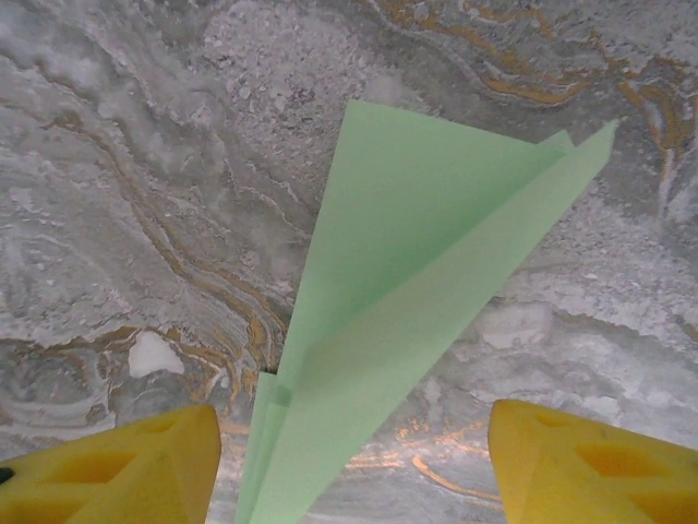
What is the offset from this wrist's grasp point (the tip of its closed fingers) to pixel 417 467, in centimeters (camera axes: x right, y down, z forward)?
(2.4, 4.1, 6.4)

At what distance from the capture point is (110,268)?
15.7 centimetres

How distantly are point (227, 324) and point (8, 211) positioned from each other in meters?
0.093

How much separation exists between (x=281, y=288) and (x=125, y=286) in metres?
0.059

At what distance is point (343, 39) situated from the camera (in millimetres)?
143

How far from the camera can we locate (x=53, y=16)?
14.9cm

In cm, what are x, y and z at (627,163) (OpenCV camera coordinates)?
(9.3, -3.3, 14.1)

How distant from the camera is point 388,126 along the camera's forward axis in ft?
0.476

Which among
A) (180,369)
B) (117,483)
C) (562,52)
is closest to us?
(117,483)

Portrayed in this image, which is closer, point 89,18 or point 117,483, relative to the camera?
point 117,483

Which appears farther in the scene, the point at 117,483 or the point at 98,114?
the point at 98,114

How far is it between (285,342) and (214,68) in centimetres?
10.0

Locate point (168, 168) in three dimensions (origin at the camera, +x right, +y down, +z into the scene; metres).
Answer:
(-0.065, -0.034, 0.152)

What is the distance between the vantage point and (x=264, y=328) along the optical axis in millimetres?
156

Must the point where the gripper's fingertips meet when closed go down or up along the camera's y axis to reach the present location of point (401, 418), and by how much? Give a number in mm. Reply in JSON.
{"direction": "down", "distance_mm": 22}

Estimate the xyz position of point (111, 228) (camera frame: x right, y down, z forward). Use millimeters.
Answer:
(-88, -12, 156)

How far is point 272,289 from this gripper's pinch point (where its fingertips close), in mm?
72

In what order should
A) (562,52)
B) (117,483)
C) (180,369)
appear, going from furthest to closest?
(180,369), (562,52), (117,483)

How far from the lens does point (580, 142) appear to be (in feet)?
0.464

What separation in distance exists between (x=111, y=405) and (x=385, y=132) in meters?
0.145

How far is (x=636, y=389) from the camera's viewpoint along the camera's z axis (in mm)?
149

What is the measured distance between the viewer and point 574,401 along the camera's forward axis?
151 millimetres

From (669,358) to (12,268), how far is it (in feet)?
0.793

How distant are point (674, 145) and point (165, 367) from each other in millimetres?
195

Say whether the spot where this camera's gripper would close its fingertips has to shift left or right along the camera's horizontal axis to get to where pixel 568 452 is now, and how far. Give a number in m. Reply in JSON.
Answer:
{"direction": "right", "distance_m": 0.034}

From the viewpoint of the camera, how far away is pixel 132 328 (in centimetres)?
15.9
